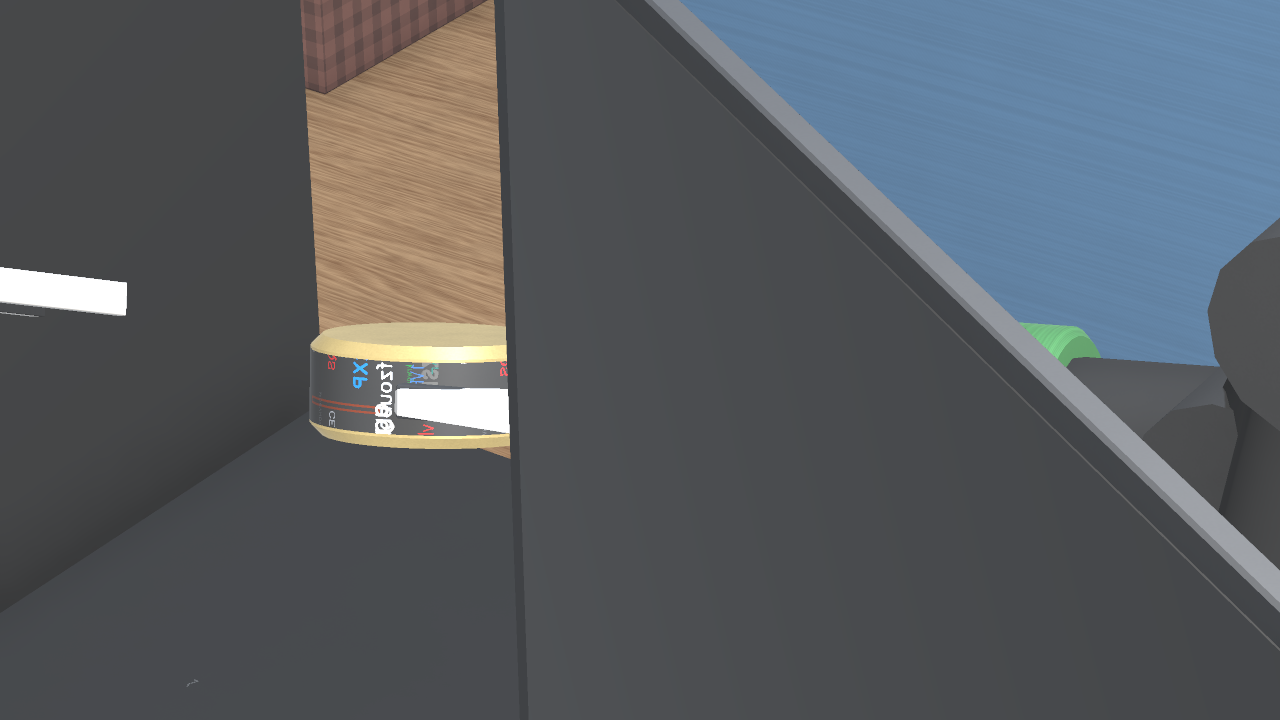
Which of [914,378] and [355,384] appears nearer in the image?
[914,378]

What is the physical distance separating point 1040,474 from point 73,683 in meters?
0.844

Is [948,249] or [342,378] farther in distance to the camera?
[948,249]

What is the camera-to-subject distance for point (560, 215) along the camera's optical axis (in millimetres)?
1261

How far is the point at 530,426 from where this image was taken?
1.324 m

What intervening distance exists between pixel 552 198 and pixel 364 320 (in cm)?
245.8

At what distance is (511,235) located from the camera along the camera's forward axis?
1306 millimetres

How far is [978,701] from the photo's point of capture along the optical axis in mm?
1058

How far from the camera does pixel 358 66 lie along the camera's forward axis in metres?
4.107

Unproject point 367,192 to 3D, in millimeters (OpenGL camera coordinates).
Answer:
(-234, 144, -3914)

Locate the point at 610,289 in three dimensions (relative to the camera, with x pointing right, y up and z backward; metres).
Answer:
(-0.008, 0.019, -1.235)

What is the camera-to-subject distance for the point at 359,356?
5.099 ft

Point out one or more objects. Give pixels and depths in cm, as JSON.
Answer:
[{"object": "can", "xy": [392, 359], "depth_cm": 154.9}]

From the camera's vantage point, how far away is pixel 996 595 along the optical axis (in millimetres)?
1035

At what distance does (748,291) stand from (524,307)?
0.177 metres

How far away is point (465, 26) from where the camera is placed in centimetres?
420.4

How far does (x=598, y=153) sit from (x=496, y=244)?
102.63 inches

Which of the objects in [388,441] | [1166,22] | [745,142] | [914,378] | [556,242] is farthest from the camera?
[1166,22]
